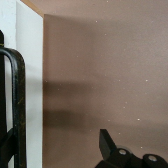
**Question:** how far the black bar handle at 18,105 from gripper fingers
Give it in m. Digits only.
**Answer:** 0.072

